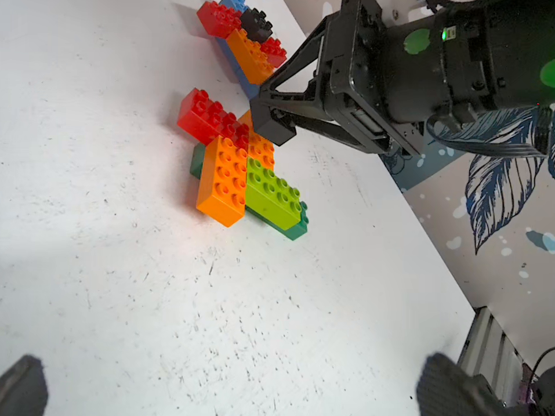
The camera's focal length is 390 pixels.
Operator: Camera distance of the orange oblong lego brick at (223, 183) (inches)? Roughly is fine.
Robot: About 11 in.
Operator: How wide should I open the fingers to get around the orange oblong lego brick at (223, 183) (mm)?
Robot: Around 36 mm across.
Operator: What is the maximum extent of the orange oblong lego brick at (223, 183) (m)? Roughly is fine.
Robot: Around 0.06 m, longest side.
